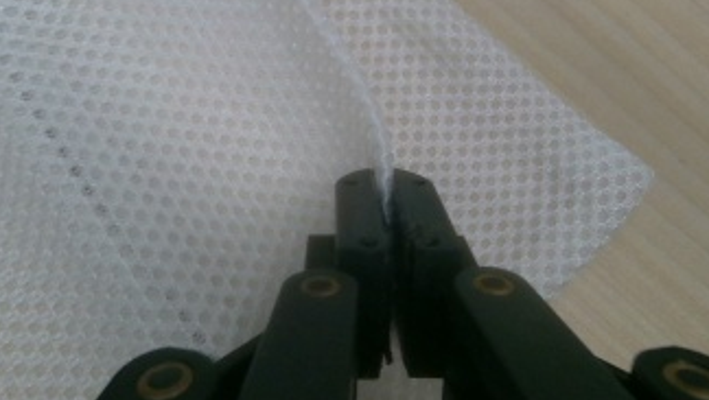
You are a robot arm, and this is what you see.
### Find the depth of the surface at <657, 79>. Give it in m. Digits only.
0.150

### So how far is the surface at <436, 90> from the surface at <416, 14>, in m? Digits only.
0.021

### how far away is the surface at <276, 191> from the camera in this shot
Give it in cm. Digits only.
11.2

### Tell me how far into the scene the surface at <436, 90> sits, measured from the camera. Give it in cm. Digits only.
12.1

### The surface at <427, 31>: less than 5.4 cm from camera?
No

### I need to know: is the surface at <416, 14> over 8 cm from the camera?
Yes

